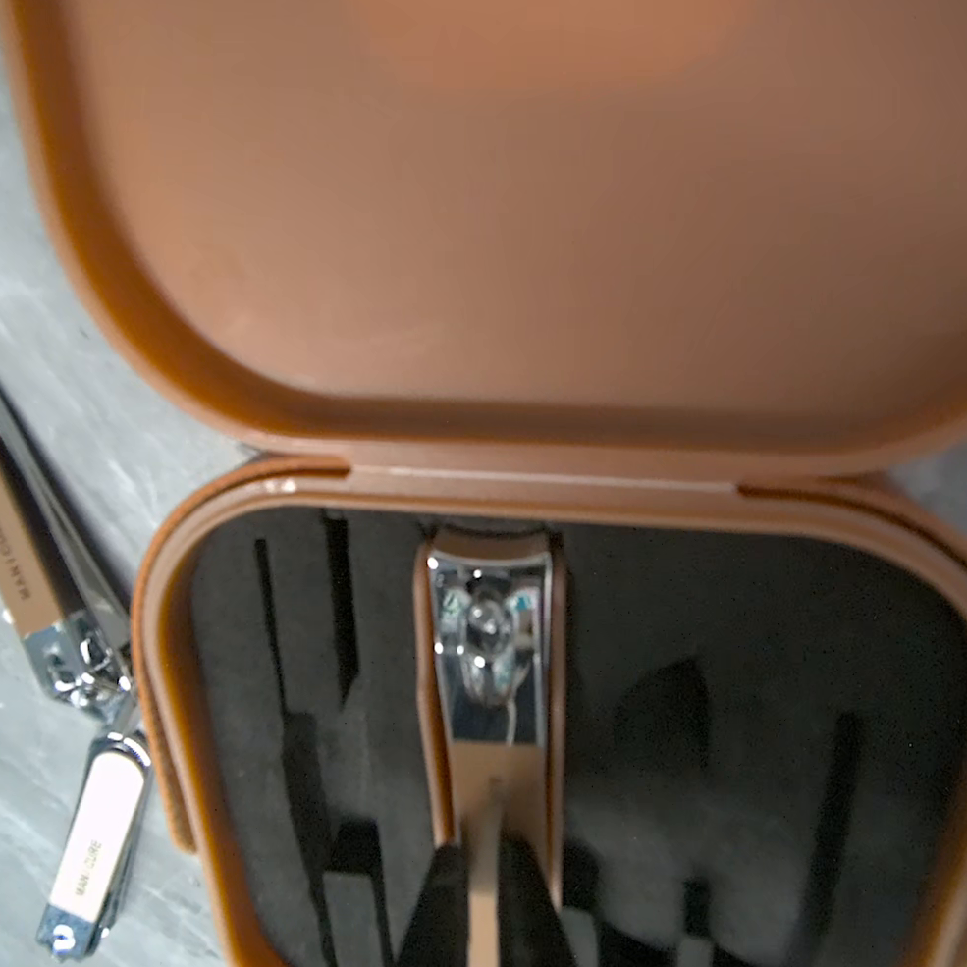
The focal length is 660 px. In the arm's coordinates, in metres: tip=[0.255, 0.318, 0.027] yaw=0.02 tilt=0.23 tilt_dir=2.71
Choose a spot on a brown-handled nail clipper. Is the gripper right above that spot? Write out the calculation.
Brown-handled nail clipper: pixel (63, 603)
Where the gripper would land: (457, 861)
Error right in the picture ≈ -0.067 m
Error up in the picture ≈ 0.028 m
Picture right, in the arm's axes = (cos(yaw), sin(yaw)) = (cos(0.02), sin(0.02)) = (1.000, 0.020)
Picture up, in the arm's axes = (-sin(yaw), cos(yaw)) = (-0.020, 1.000)
Move = error right · picture right + error up · picture up = -0.067 · (1.000, 0.020) + 0.028 · (-0.020, 1.000) = (-0.068, 0.027) m
Goal = tip + move = (0.255, 0.318) + (-0.068, 0.027) = (0.187, 0.345) m
Distance to move = √((-0.068)² + 0.027²) = 0.073 m
Lined up (within 0.02 m)? 0.073 ≥ 0.02, so no
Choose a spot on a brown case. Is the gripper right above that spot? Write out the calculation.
Brown case: pixel (625, 227)
Where the gripper would land: (457, 861)
Error right in the picture ≈ 0.017 m
Error up in the picture ≈ 0.082 m
Picture right, in the arm's axes = (cos(yaw), sin(yaw)) = (cos(0.02), sin(0.02)) = (1.000, 0.020)
Picture up, in the arm's axes = (-sin(yaw), cos(yaw)) = (-0.020, 1.000)
Move = error right · picture right + error up · picture up = 0.017 · (1.000, 0.020) + 0.082 · (-0.020, 1.000) = (0.015, 0.082) m
Goal = tip + move = (0.255, 0.318) + (0.015, 0.082) = (0.270, 0.400) m
Distance to move = √(0.015² + 0.082²) = 0.083 m
Lined up (within 0.02 m)? 0.083 ≥ 0.02, so no
